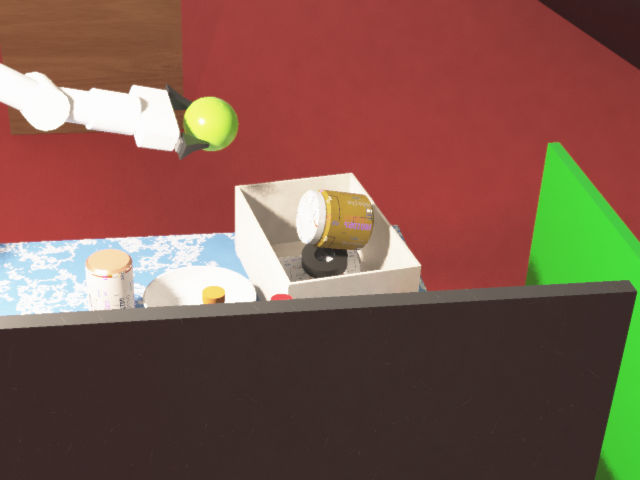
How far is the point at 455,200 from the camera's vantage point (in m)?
3.78

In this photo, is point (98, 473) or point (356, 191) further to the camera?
point (356, 191)

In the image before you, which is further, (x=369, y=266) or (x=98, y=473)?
(x=369, y=266)

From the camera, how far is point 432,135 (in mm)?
4236

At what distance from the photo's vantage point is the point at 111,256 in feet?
5.05

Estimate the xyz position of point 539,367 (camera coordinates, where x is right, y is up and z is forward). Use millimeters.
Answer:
(210, -122, 1031)

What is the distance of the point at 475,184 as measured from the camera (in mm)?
3892

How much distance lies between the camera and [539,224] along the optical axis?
6.350 feet

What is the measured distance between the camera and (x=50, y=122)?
4.952 feet

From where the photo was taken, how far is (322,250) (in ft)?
5.50

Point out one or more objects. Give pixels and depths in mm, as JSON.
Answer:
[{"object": "can", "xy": [110, 280], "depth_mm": 1511}]

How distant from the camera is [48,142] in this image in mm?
4045

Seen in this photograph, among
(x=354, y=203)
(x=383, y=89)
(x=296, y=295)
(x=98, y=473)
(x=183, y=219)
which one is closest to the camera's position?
(x=98, y=473)

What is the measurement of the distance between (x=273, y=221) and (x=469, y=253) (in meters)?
1.77

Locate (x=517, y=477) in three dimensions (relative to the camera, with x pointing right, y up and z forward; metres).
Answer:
(0.202, -0.243, 1.103)

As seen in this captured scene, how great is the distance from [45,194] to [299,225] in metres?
2.25

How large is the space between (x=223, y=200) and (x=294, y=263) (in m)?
2.07

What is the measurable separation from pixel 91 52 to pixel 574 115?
1.97 metres
